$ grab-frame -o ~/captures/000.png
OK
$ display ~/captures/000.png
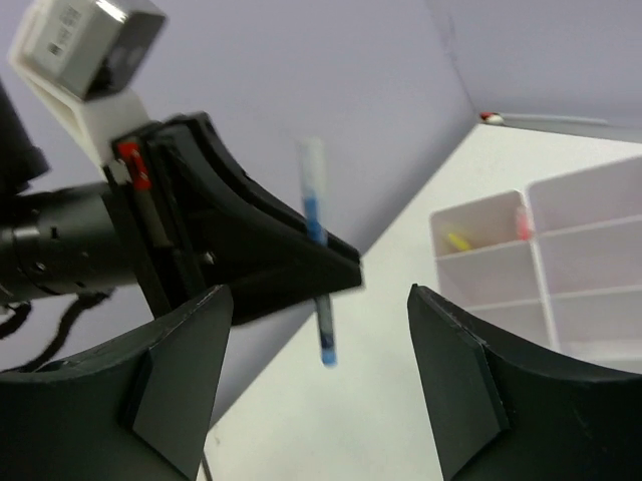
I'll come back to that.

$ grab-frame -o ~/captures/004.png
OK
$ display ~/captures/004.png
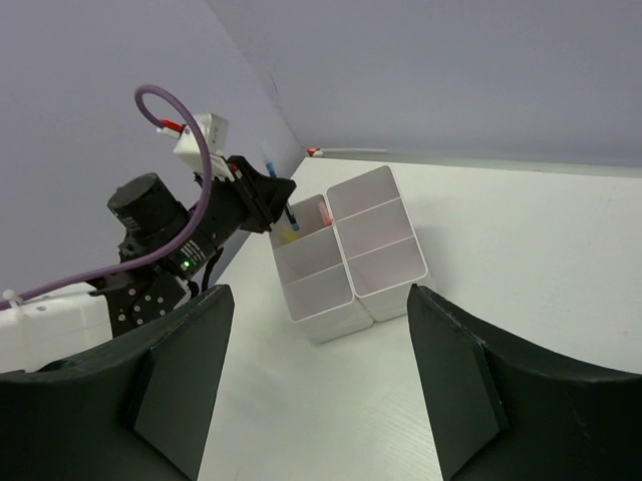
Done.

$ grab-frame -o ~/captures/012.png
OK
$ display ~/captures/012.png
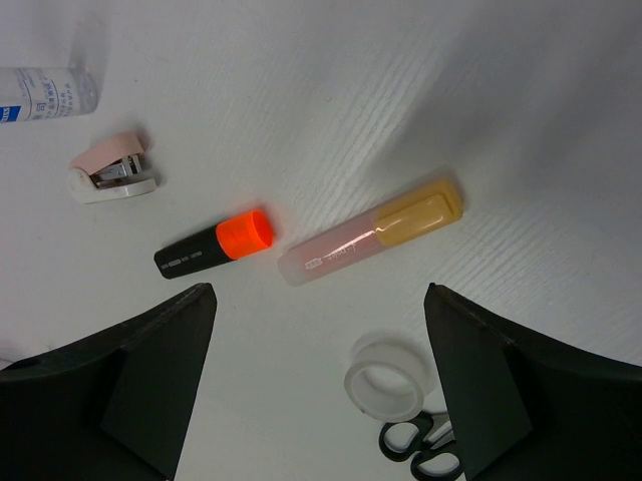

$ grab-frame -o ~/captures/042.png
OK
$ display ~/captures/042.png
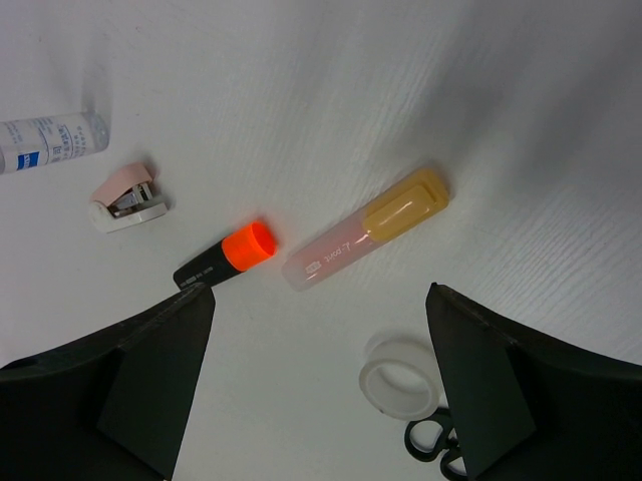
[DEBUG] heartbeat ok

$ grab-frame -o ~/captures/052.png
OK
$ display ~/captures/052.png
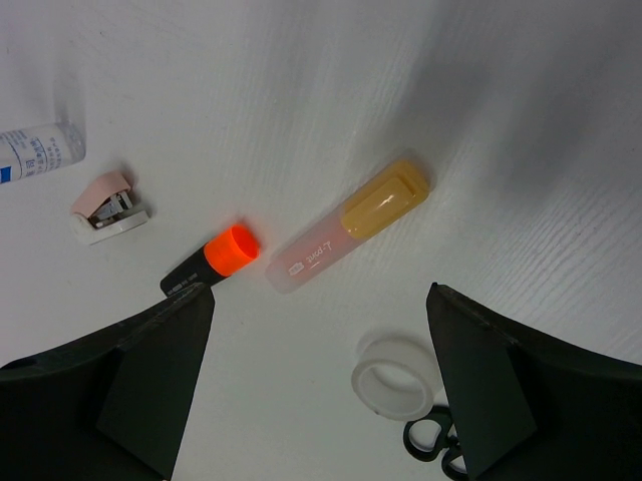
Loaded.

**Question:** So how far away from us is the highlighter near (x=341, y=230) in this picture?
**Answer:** 8.4 inches

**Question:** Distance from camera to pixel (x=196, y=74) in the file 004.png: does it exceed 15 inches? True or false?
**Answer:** true

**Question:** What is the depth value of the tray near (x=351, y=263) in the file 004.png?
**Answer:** 20.2 inches

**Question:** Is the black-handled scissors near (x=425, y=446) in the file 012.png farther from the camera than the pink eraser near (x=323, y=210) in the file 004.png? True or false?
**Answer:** false

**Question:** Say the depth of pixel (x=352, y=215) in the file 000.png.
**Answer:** 25.9 inches

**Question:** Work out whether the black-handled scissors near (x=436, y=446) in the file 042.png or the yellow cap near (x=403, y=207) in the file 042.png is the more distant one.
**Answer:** the black-handled scissors

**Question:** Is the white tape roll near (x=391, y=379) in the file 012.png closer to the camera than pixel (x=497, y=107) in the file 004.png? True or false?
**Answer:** true

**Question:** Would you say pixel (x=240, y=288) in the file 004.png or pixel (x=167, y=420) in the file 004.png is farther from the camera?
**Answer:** pixel (x=240, y=288) in the file 004.png

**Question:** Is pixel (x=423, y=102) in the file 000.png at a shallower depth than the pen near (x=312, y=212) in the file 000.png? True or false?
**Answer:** false

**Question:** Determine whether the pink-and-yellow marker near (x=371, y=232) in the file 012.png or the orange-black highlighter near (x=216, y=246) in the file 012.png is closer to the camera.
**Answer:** the pink-and-yellow marker

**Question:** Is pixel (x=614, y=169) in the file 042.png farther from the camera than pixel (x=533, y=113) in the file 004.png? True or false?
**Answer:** false

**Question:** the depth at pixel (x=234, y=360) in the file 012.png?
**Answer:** 12.6 inches

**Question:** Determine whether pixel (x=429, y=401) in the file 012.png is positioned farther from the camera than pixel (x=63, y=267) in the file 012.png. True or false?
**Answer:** false

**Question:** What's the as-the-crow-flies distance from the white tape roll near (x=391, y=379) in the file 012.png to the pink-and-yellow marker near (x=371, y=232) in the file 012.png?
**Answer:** 4.3 inches

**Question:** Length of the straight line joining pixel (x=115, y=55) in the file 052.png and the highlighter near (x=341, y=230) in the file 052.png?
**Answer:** 7.2 inches

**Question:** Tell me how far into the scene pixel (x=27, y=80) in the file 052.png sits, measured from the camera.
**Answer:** 11.6 inches

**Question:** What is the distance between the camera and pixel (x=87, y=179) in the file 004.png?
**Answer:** 23.4 inches

